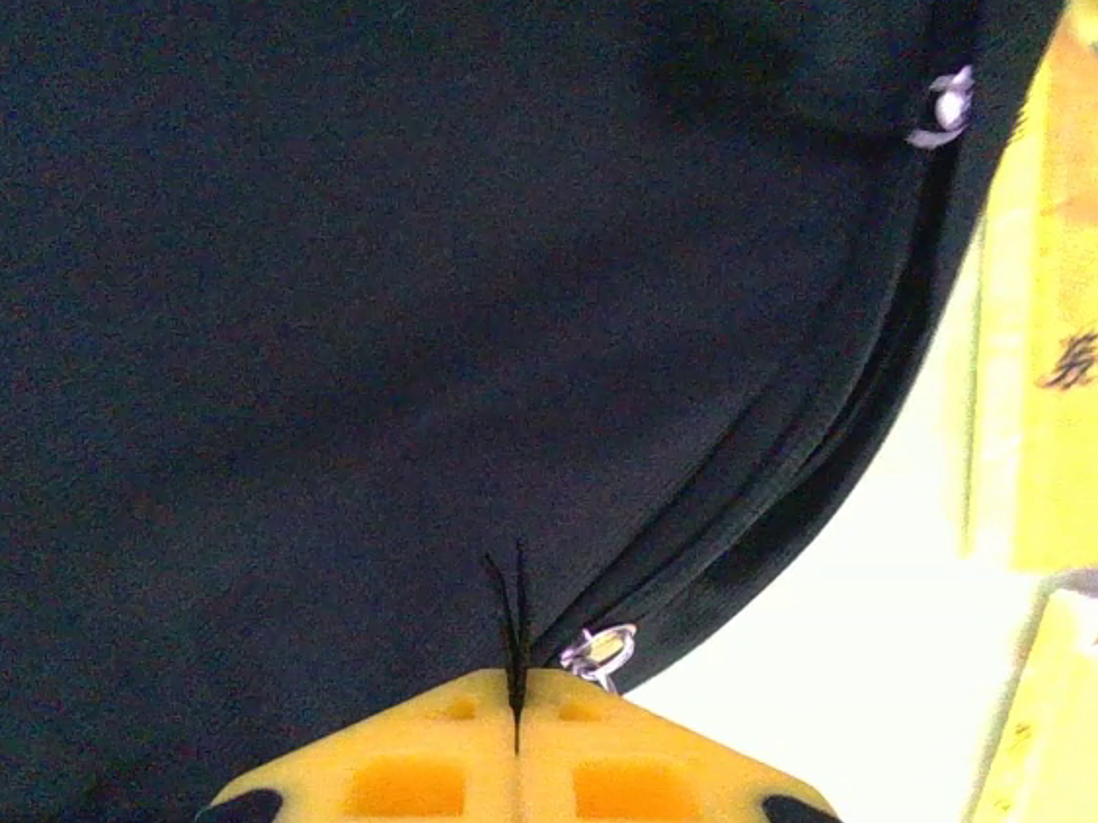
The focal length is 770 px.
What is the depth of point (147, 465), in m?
0.158
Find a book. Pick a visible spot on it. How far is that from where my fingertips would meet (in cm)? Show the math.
Where the fingertips would meet: pixel (517, 666), depth ≈ 9.5 cm
Book: pixel (1052, 406), depth ≈ 21.1 cm
Forward = object depth - fingertip depth = 21.1 - 9.5 = 11.6 cm
Right of the fingertips ≈ 15.0 cm
Down from the fingertips ≈ -3.5 cm
Total distance = √(forward² + right² + down²) = √(11.6² + 15.0² + (-3.5)²) = 19.3 cm
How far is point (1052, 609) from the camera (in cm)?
22.0
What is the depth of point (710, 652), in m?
0.195
